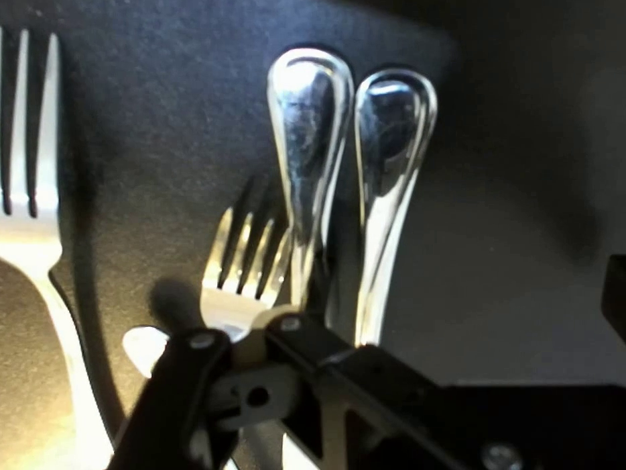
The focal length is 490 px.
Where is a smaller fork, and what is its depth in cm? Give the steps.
Pixel: (242, 289)
Opposite edges: (205, 265), (280, 288)
Size in pixels = √((280 − 205)² + (288 − 265)²) = 78 px
True size ≈ 2.6 cm
Depth = focal length × true size ÷ size in pixels = 490 × 2.6 ÷ 78 = 16.3 cm
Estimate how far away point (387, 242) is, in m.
0.160
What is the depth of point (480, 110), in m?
0.142
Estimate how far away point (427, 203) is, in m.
0.156
